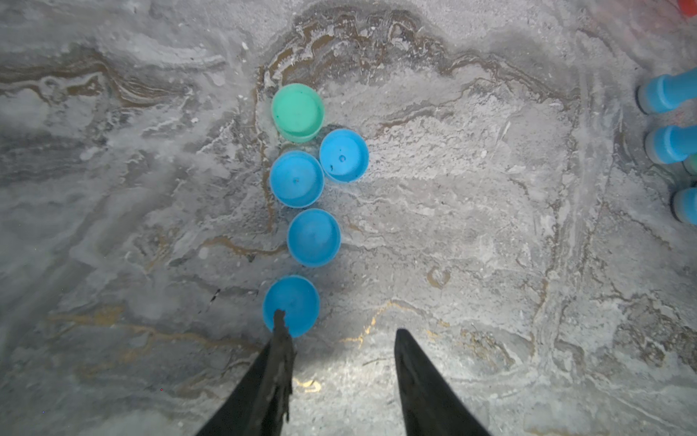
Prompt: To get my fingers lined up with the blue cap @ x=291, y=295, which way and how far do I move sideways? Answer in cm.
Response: left by 2.5 cm

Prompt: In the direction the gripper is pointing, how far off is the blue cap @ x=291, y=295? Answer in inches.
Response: 0.9 in

